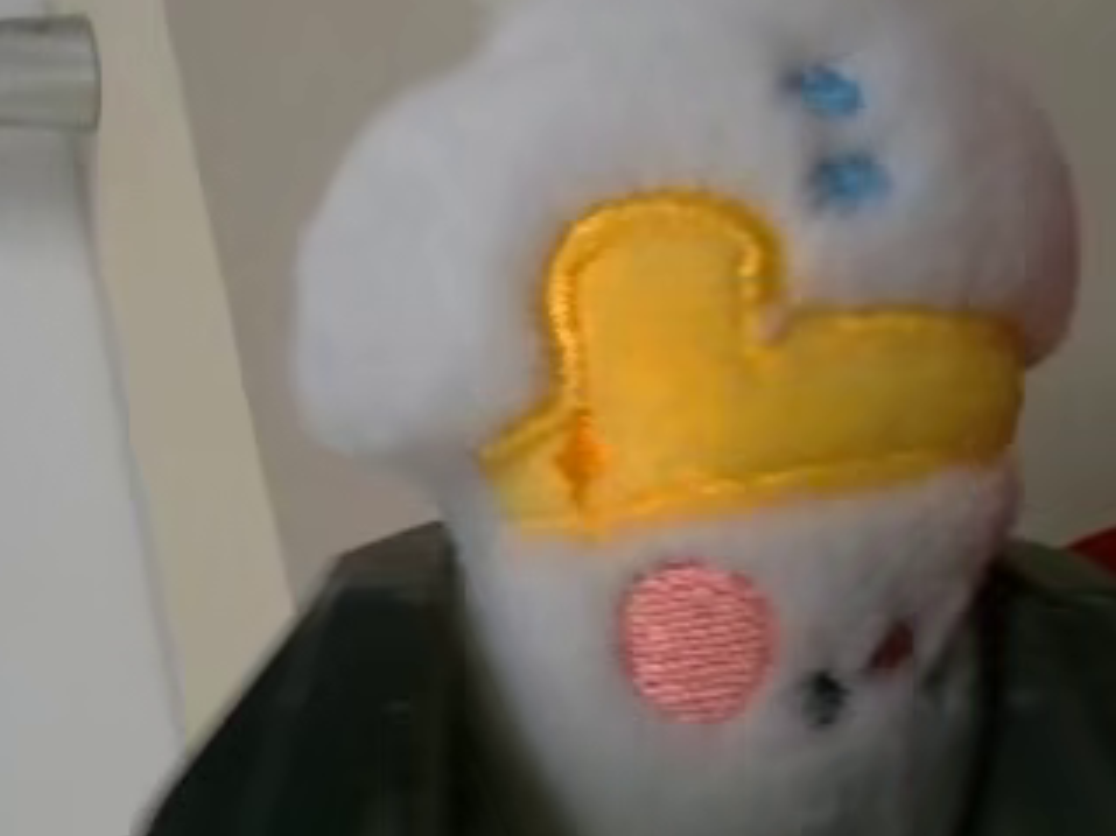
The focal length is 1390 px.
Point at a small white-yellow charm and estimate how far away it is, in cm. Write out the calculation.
Position in the image: (683, 306)
Endpoints: (296, 354), (1008, 521)
Apparent span = √((1008 - 296)² + (521 - 354)²) = 731 px
Physical span ≈ 4.3 cm
Depth = focal length · physical span / apparent span = 1390 · 4.3 / 731 = 8.2 cm
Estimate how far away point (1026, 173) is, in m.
0.08
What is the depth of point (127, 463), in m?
0.67
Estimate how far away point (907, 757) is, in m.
0.08
